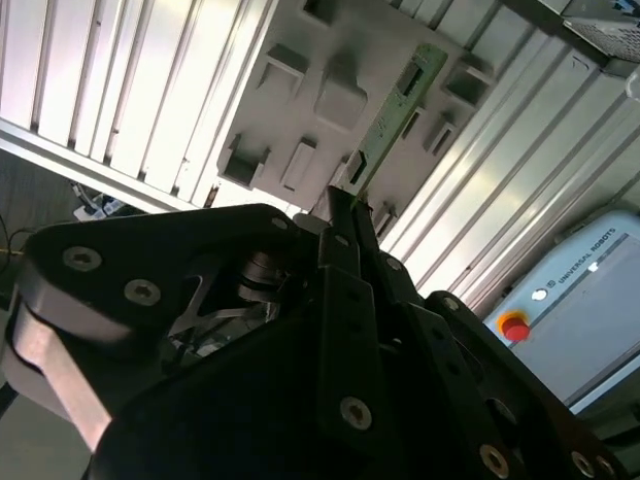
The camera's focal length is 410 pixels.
true distance the surface at (x=20, y=445) to the surface at (x=632, y=368) (metres): 1.85
closest to lens, the surface at (x=434, y=33) or the surface at (x=632, y=368): surface at (x=434, y=33)
dist the surface at (x=362, y=70) to the surface at (x=434, y=33) (metres): 0.07
sensor-to-surface at (x=36, y=331) distance (metres): 0.07
more distant: the surface at (x=20, y=445) or the surface at (x=125, y=90): surface at (x=20, y=445)
distant one of the surface at (x=362, y=70), the surface at (x=55, y=433): surface at (x=55, y=433)
true distance the surface at (x=55, y=433) to the surface at (x=36, y=331) (metres): 1.90
